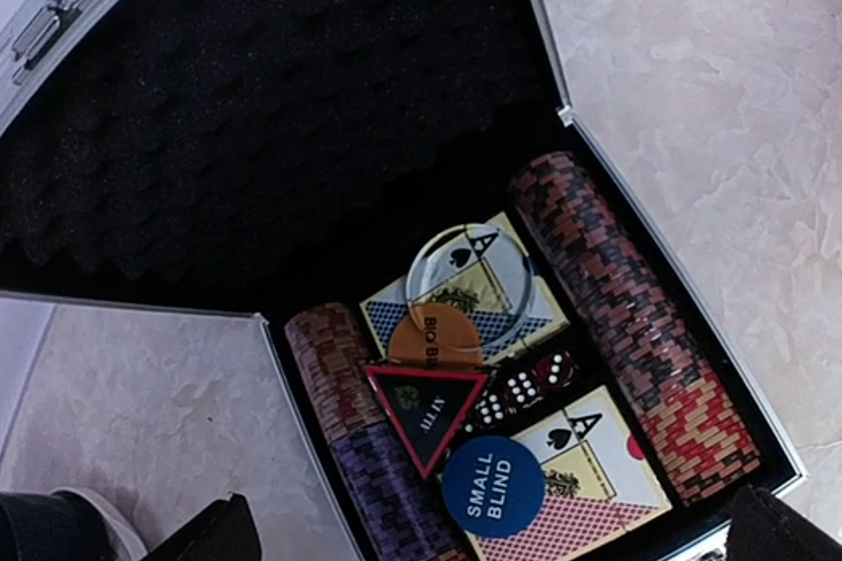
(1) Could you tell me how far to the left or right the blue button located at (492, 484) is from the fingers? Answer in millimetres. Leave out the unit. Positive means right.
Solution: +4
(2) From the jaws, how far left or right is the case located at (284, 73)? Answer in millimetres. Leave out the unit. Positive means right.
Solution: -64
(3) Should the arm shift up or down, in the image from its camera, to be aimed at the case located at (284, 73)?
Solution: up
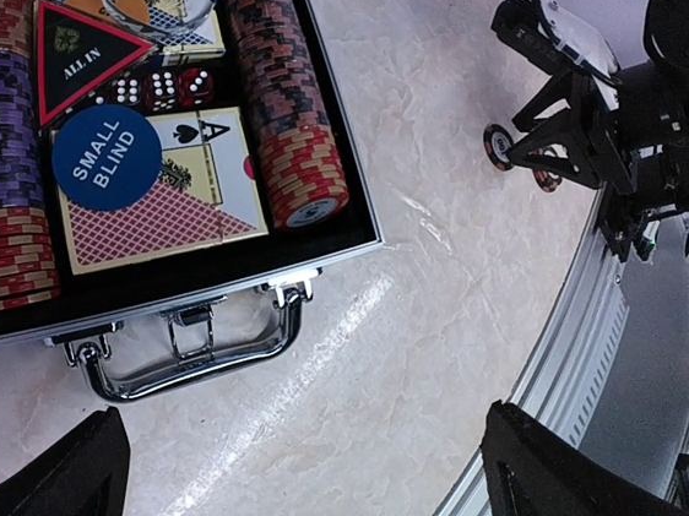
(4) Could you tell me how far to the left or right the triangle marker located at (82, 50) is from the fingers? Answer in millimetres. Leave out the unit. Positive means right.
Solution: -95
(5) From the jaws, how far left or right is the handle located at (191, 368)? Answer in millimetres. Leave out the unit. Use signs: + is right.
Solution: -51
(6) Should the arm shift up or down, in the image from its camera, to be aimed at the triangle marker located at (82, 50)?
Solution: up
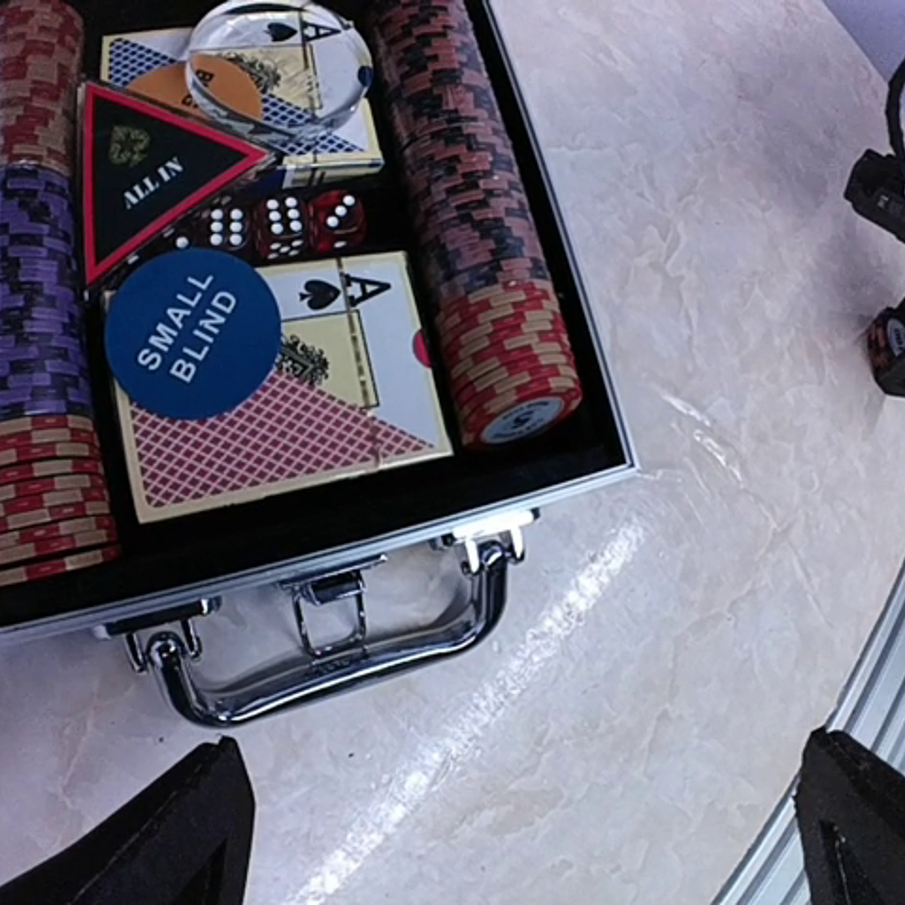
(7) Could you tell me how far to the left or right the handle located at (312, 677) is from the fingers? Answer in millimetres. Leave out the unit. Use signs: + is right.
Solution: -59
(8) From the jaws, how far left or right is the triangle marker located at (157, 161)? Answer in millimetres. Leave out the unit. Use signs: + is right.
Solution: -98
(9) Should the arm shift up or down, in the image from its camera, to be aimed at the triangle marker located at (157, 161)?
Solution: up
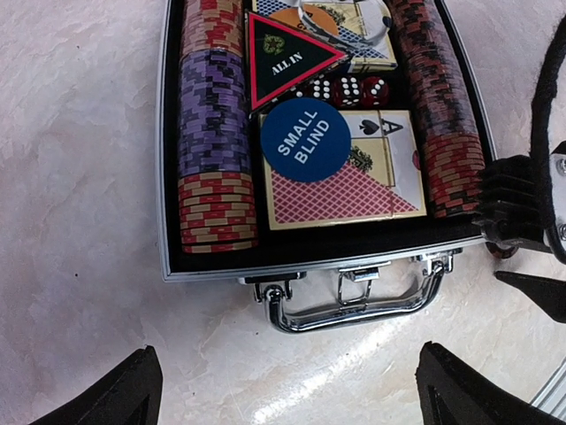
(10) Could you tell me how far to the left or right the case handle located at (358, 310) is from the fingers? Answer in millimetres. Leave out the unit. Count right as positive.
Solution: +44
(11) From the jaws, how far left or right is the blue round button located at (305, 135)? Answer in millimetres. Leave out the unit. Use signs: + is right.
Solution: +11
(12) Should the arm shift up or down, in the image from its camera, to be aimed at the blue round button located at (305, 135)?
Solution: up
